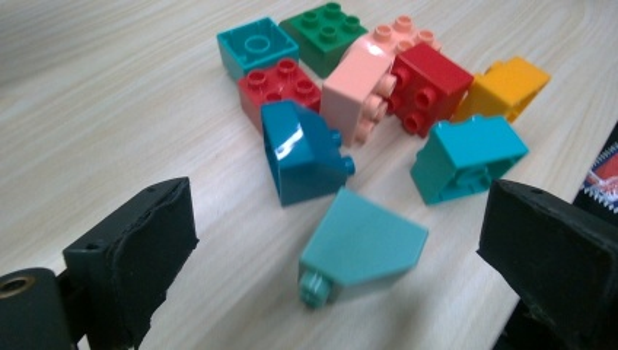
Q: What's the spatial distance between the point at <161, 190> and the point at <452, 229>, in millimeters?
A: The real-world distance between the point at <161, 190> and the point at <452, 229> is approximately 115 mm.
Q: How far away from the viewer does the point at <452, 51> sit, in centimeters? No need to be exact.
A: The camera sees the point at <452, 51> at a depth of 20 cm.
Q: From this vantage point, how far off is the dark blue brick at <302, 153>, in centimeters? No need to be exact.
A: The camera sees the dark blue brick at <302, 153> at a depth of 12 cm.
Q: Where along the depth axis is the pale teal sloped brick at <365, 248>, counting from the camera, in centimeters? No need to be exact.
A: The depth of the pale teal sloped brick at <365, 248> is 10 cm.
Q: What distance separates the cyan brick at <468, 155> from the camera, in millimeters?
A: The range from the camera to the cyan brick at <468, 155> is 119 mm.
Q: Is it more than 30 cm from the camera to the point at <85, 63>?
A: no
